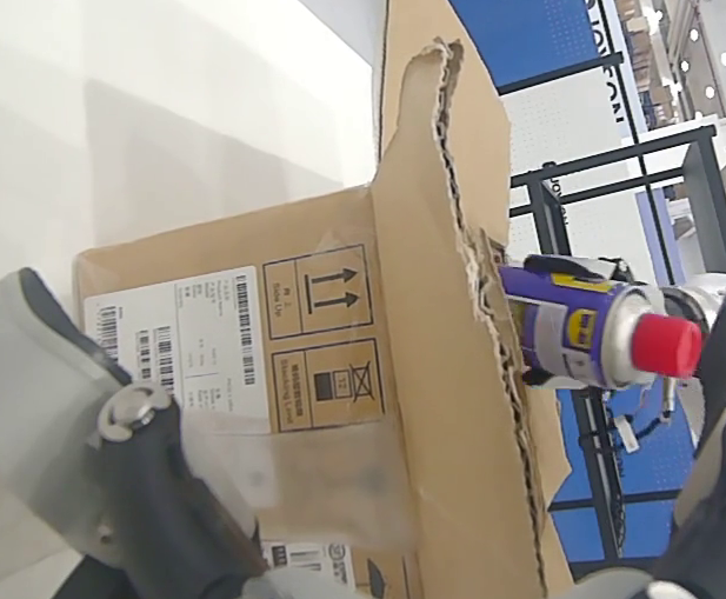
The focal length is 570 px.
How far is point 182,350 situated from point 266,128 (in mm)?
268

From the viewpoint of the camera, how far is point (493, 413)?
182 millimetres

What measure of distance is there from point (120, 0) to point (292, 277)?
0.23 m

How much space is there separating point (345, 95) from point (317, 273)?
1.501 feet

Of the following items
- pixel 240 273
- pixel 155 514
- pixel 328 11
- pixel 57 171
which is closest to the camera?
pixel 155 514

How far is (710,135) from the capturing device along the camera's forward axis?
946mm

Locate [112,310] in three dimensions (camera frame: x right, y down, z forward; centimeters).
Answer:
(-11.0, 0.4, 27.1)

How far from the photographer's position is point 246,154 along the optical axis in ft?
1.44

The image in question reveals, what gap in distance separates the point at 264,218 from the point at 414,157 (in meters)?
0.08

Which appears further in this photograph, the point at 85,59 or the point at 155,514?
the point at 85,59

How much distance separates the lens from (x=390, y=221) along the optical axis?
0.20 metres

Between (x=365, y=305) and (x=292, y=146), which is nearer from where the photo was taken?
(x=365, y=305)

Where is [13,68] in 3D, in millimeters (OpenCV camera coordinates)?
(-162, -107, 275)

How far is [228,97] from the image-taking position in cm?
42.8

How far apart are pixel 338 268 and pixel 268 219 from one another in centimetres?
4.0

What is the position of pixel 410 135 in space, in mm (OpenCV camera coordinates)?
(16, -57, 193)

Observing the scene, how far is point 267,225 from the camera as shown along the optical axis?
243 millimetres

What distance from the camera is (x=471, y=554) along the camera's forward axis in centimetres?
19.1

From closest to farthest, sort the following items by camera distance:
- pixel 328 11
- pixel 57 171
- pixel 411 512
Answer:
1. pixel 411 512
2. pixel 57 171
3. pixel 328 11

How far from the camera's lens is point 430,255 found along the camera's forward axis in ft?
0.63

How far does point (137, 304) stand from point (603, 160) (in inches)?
39.07

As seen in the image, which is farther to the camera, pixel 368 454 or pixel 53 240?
pixel 53 240

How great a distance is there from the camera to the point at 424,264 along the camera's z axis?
19.4 cm
